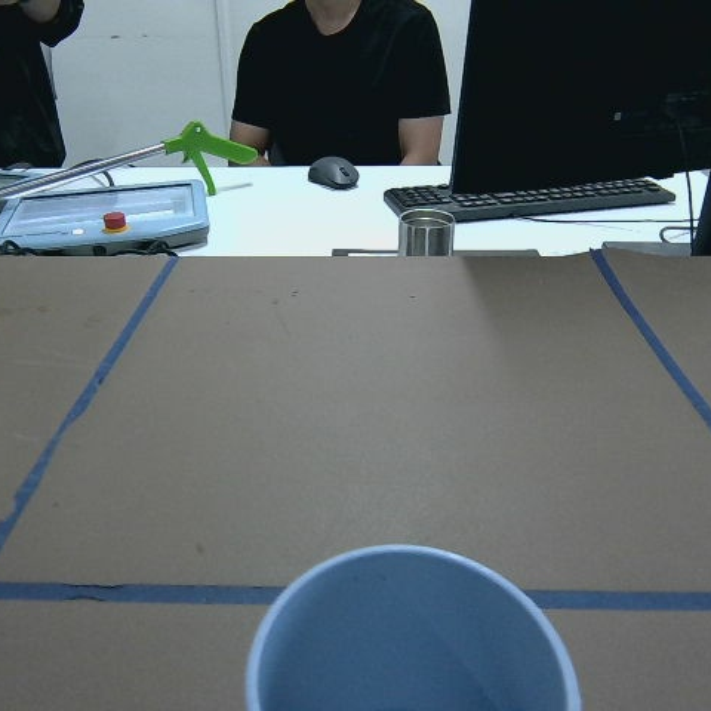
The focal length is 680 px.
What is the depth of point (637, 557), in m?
0.328
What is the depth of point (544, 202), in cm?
106.2
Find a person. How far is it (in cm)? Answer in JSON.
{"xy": [338, 65], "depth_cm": 144.3}
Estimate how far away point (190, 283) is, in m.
0.606
